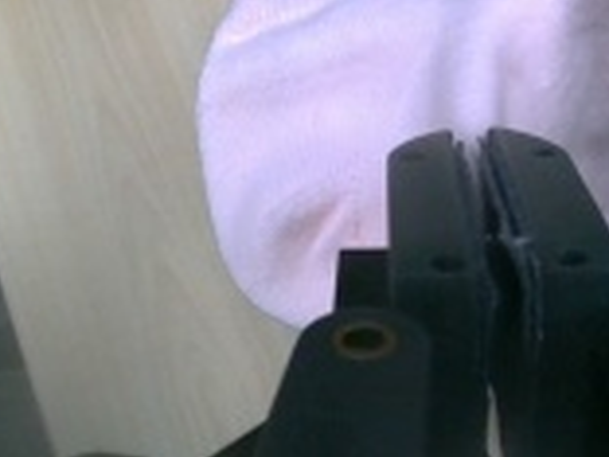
So how far away from us is the surface at (267,244) in this picture in millimeters? Tell me briefly.
151 millimetres or so.
distance from camera to the surface at (482,60) in millimeters? Tell me briefly.
Somewhere near 127 millimetres.
Compare the depth of the surface at (466,322) and the surface at (501,68); which is closer to the camera? Tell me briefly.
The surface at (466,322) is closest.
Pick the farther one: the surface at (525,44) or the surface at (263,232). Tell me briefly.
The surface at (263,232) is the more distant one.
Can you tell how far the surface at (130,263) is from the camera in millimeters? Tell me briefly.
Estimated at 395 millimetres.
